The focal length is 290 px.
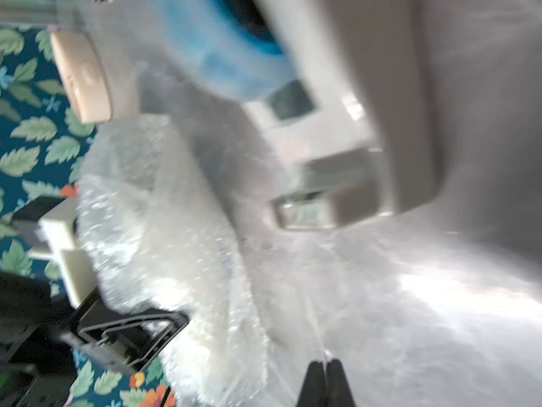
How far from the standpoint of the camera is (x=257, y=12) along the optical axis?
0.08 meters

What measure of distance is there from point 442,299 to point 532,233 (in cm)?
4.2

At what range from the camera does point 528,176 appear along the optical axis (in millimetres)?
72

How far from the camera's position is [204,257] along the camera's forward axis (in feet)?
0.74

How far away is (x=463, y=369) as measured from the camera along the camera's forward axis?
0.11 metres

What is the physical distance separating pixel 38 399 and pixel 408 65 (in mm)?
398

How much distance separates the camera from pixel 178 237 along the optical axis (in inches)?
8.42

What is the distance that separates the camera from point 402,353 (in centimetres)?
13.1

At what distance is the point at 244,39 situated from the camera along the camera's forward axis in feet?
0.26

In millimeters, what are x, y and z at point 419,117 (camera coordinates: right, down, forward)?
(47, -25, 87)

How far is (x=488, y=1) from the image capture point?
0.07 metres

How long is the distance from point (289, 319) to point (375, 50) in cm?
18.6

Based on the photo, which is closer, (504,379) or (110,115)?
(504,379)

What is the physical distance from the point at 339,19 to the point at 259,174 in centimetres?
12.7

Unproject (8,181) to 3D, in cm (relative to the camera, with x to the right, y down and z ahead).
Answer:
(-54.2, -4.1, 70.9)

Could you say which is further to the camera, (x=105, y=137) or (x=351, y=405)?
(x=105, y=137)

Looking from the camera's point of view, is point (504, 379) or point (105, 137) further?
point (105, 137)

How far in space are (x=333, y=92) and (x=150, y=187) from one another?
15.8 cm

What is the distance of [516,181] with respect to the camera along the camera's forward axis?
0.07 meters

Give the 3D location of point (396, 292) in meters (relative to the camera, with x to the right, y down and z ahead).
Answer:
(0.057, 0.037, 0.124)

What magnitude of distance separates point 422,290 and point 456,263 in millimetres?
21

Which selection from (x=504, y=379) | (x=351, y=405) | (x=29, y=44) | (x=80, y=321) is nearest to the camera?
(x=351, y=405)

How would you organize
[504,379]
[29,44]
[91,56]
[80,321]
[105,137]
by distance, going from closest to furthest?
[504,379] → [105,137] → [80,321] → [91,56] → [29,44]
